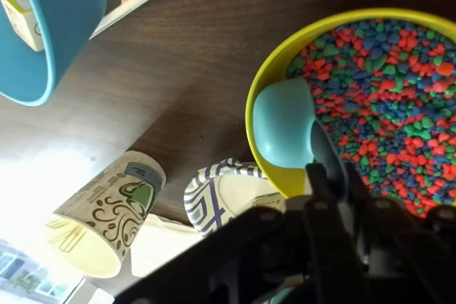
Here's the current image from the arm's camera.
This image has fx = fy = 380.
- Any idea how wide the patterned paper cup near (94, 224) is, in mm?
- About 70 mm across.
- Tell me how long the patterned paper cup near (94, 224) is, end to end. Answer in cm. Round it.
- Around 14 cm long.
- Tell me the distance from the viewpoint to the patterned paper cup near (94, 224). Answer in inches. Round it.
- About 14 in.
